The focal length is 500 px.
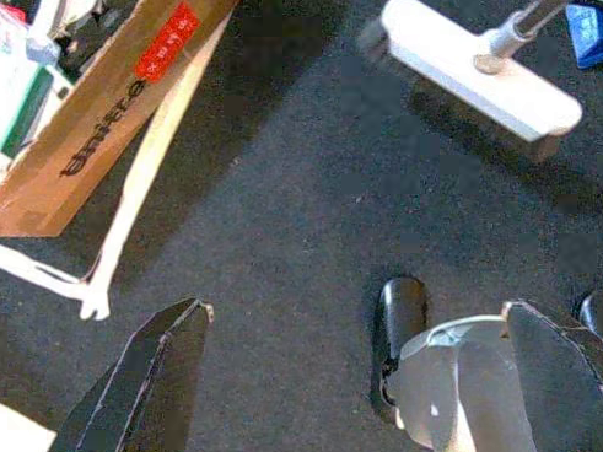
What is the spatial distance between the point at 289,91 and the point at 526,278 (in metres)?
0.394

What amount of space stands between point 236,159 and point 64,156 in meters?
0.204

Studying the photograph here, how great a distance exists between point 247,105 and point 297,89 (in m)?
0.069

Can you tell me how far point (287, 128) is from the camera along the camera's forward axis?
2.179ft

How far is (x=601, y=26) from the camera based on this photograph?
0.613 meters

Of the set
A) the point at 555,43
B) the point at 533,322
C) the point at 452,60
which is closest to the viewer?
the point at 533,322

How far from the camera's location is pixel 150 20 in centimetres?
52.8

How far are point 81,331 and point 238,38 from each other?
44.7 centimetres

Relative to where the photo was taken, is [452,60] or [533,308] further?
[452,60]

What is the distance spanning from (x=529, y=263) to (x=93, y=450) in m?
0.655

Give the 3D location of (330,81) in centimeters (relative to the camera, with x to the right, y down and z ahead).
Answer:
(3.9, -18.8, 65.8)

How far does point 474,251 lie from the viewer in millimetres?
642

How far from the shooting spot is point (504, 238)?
637 millimetres

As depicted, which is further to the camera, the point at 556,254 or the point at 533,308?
the point at 556,254

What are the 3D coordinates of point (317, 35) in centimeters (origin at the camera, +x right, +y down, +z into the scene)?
(2.2, -24.8, 66.2)

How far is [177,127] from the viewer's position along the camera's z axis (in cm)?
67.9

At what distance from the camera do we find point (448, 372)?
312 millimetres

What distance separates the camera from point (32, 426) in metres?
0.706

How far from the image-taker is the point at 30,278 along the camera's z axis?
69.9cm

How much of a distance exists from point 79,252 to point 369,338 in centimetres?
40.7

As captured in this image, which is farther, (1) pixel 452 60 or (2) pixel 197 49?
(2) pixel 197 49

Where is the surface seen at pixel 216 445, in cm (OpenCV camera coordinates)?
(-11.6, 30.2, 68.0)

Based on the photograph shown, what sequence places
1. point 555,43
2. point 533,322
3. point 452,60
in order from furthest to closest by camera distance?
point 555,43
point 452,60
point 533,322
